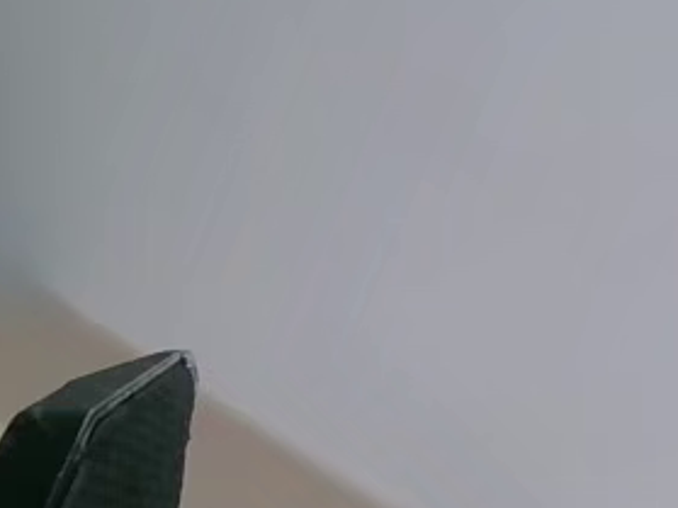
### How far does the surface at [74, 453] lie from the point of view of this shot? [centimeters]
About 7.2 centimeters

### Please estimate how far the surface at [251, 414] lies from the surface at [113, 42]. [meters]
About 0.327 meters

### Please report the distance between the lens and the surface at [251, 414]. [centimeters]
About 74.4 centimeters

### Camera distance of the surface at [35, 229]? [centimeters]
About 85.5 centimeters

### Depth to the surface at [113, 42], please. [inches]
About 32.0 inches

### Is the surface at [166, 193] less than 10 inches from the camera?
No

